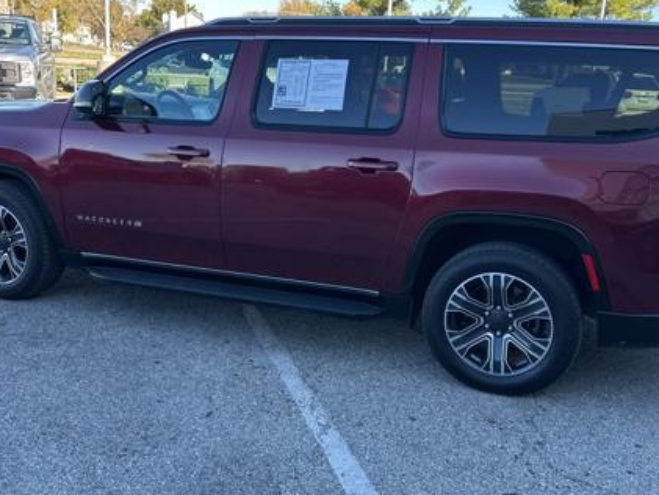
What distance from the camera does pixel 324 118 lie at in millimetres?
4009

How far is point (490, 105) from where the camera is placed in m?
3.74

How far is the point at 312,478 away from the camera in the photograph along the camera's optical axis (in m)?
3.06

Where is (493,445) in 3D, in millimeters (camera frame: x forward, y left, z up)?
(3387, -769, -925)

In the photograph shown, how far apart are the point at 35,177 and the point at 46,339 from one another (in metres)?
1.04

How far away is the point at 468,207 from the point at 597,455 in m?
1.33

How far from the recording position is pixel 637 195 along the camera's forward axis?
135 inches

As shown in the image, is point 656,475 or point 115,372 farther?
point 115,372

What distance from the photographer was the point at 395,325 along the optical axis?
195 inches

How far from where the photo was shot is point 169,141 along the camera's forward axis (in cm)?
430

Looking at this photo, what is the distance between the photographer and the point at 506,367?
387cm

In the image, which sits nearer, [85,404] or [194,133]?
[85,404]

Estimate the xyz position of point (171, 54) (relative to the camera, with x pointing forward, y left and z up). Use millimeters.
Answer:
(4480, 964, 1182)

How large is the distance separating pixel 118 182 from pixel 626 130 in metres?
2.90

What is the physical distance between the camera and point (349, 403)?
3.76 m

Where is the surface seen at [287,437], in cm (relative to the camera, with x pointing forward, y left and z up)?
(337, 19, -88)

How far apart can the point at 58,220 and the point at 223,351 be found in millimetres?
1400

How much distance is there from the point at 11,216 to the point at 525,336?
11.0 feet

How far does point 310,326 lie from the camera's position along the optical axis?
4.79 m

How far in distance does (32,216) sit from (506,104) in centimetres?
307

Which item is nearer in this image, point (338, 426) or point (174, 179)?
point (338, 426)
